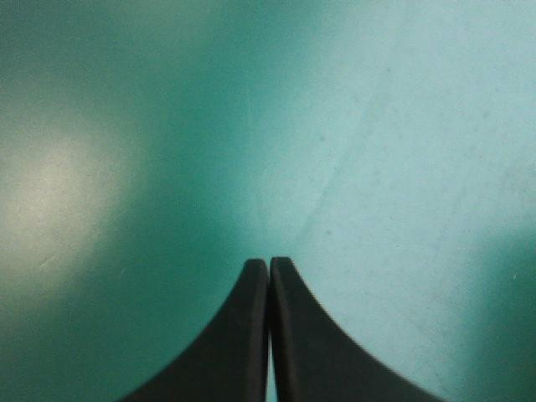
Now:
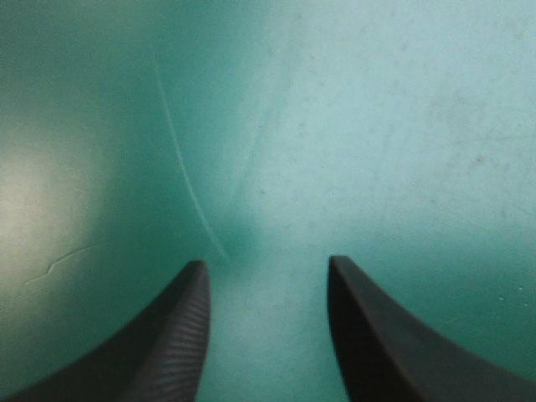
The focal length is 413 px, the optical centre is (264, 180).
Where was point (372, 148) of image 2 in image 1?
[441, 208]
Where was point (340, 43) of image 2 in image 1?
[424, 101]
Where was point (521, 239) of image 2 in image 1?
out of view
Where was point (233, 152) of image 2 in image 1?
[306, 188]
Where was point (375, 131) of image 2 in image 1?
[447, 192]
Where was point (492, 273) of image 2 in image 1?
out of view
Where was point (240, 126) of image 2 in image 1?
[317, 165]
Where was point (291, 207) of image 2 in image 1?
[354, 252]
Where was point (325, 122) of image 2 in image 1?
[399, 175]
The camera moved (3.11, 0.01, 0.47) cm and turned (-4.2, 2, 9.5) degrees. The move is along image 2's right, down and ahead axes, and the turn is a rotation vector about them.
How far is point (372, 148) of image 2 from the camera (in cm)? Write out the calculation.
In image 1: (441, 208)
Lens distortion: small
Without the rotation = (441, 208) rotated by (4.2, -2, -9.5) degrees = (424, 150)
Parallax in x = 424 - 372 = 52 px
Pixels from centre = 424 - 264 = 160 px
Depth = (focal length * move right - pixels from centre * move ahead) / parallax = (413 * 3.11 - 160 * 0.47) / 52 = (1284.43 - 75.2) / 52 = 1209.23 / 52 = 23.3 cm
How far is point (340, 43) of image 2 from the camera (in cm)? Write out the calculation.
In image 1: (424, 101)
Lens distortion: small
Without the rotation = (424, 101) rotated by (4.2, -2, -9.5) degrees = (393, 46)
Parallax in x = 393 - 340 = 53 px
Pixels from centre = 393 - 264 = 129 px
Depth = (focal length * move right - pixels from centre * move ahead) / parallax = (413 * 3.11 - 129 * 0.47) / 53 = (1284.43 - 60.63) / 53 = 1223.8 / 53 = 23.1 cm
